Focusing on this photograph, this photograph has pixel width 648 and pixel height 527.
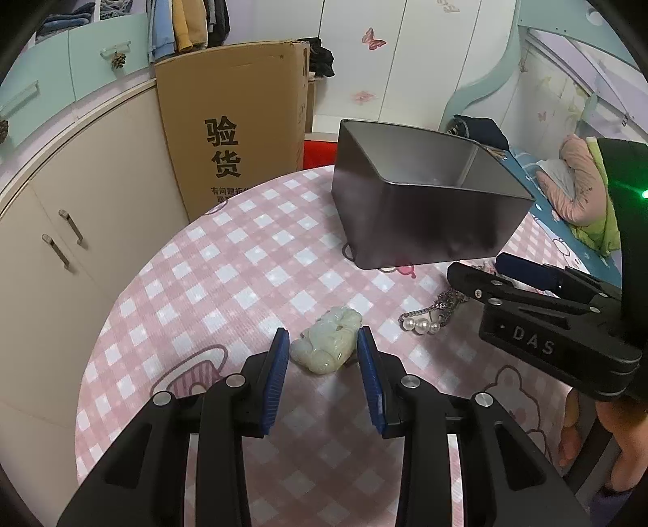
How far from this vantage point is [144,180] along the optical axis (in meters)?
0.60

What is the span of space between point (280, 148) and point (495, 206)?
71.0 cm

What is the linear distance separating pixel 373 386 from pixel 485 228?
0.14 meters

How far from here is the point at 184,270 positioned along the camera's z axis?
0.505ft

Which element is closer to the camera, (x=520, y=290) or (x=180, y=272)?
(x=520, y=290)

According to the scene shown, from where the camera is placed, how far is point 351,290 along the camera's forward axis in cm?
15.8

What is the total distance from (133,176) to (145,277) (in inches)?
25.65

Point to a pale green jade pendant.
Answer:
(326, 345)

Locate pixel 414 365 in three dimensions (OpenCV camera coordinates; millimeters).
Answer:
(51, 53, 131)

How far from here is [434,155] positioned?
19.9cm

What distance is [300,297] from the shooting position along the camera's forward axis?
152mm

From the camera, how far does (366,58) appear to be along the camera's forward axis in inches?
37.49

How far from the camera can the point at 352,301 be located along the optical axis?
15.3 cm

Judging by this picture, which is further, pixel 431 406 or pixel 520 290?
pixel 520 290

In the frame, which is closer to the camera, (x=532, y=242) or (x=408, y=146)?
(x=408, y=146)

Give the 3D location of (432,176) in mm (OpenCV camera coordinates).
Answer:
(106, -95, 220)

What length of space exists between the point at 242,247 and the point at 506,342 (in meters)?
0.17

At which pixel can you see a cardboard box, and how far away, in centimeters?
[239,134], 65.3 centimeters

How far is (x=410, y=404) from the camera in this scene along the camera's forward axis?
69mm
